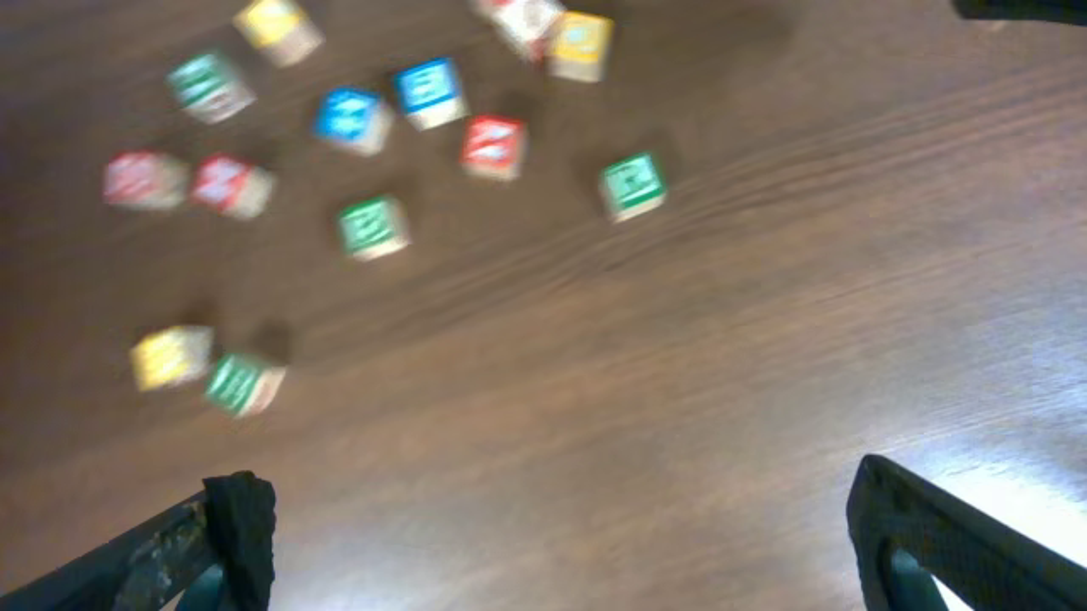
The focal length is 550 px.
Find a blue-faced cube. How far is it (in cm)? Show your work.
Position in the image: (428, 84)
Edges: (403, 103), (459, 85)
Size in the image = sqrt((459 - 403)^2 + (103 - 85)^2) = 59 px
Physical size: about 3.9 cm
Depth = focal length * physical size / size in the image = 550 * 3.9 / 59 = 36.4 cm
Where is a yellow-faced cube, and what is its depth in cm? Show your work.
Position in the image: (583, 39)
Edges: (554, 41), (607, 52)
Size in the image = sqrt((607 - 554)^2 + (52 - 41)^2) = 54 px
Physical size: about 3.5 cm
Depth = focal length * physical size / size in the image = 550 * 3.5 / 54 = 35.6 cm
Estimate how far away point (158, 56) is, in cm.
42.1
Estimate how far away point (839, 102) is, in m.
0.366
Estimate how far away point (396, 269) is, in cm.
39.0
